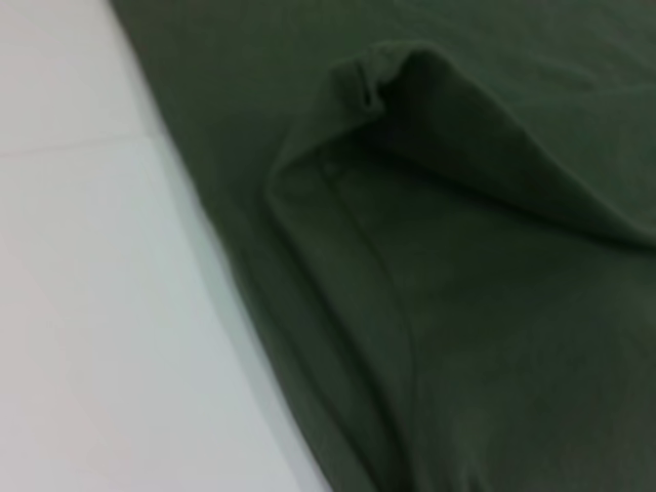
Prompt: Of point (79, 149) and point (214, 326), which lies nearer to the camera?
Response: Point (214, 326).

Prompt: Give me the depth of point (456, 411). (in inches)
Response: Approximately 8.7 inches.

Prompt: Depth of point (19, 287) from the viewer, in inches?
Response: It's about 9.1 inches away.

Prompt: what is distance between point (456, 411) and point (19, 287)
(in inches)
Response: Close to 6.5 inches.

Prompt: distance from camera to point (186, 159), in inches?
Response: Close to 11.0 inches.

Prompt: What distance separates point (71, 129) from the camera, in inches?
Response: It's about 11.1 inches away.

